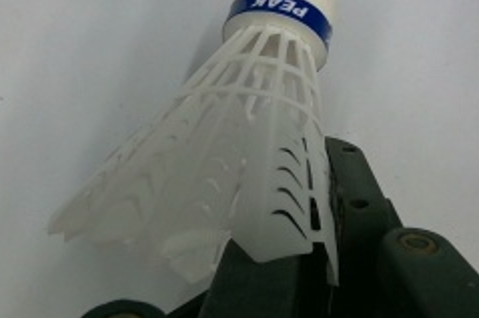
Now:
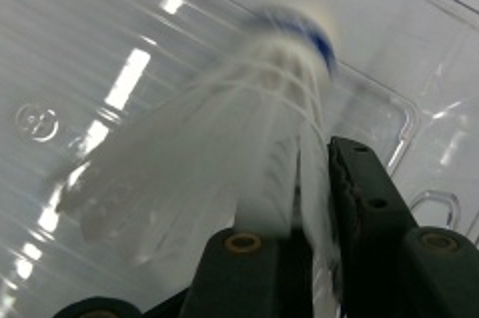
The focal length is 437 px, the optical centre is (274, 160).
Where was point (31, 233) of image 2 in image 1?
out of view
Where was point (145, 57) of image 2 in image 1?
out of view
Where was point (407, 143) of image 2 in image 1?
out of view
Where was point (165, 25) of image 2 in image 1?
out of view
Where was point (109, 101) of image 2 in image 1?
out of view
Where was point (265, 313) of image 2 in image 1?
on the gripper
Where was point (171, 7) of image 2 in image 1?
out of view
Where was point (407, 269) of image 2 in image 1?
on the gripper
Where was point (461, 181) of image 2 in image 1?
out of view
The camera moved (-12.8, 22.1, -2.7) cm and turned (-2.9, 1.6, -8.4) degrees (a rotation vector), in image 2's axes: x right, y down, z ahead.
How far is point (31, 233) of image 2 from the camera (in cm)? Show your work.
In image 1: out of view, so can't triangulate
Estimated depth ≈ 16.5 cm
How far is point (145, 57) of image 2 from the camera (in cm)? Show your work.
In image 1: out of view, so can't triangulate
Estimated depth ≈ 16.5 cm
